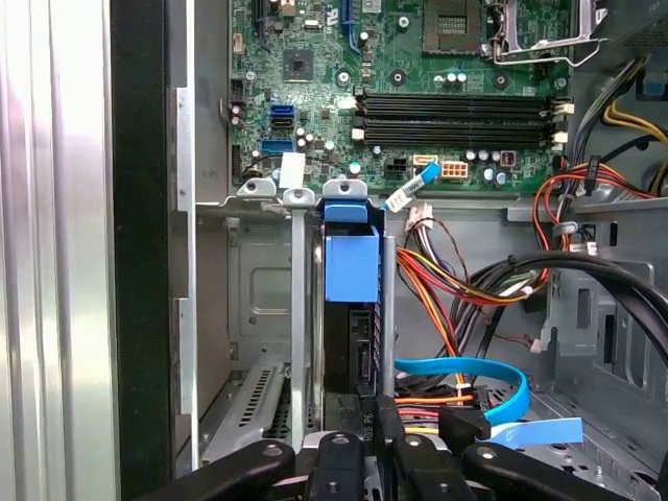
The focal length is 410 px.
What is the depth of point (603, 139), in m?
0.310
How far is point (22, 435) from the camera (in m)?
0.327
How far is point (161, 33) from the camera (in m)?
0.141
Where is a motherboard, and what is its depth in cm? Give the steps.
Position in the image: (381, 89)
Endpoints: (231, 97), (567, 97)
Apparent size = 567 − 231 = 336 px
Real size ≈ 24.1 cm
Distance from the camera = focal length × real size / apparent size = 410 × 24.1 / 336 = 29.4 cm
